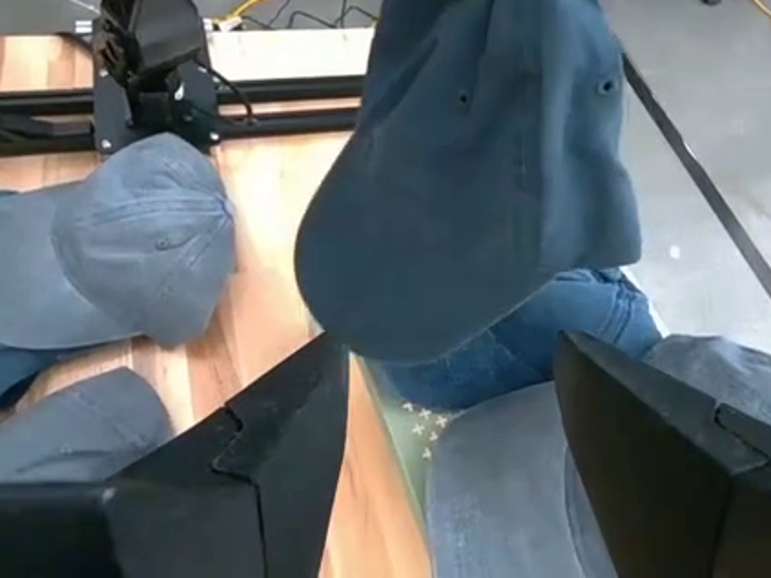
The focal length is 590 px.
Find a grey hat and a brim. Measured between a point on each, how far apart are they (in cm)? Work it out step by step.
Grey hat: at (88, 261), depth: about 47.9 cm
Brim: at (22, 305), depth: about 46.6 cm
Offset across the image: about 5.8 cm
Depth offset = 47.9 - 46.6 = 1.3 cm
Straight-line distance = sqrt(offset across the image^2 + depth offset^2) = sqrt(5.8^2 + 1.3^2) = 5.9 cm
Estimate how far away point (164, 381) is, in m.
0.51
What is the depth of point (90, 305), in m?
0.49
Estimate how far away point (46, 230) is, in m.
0.49
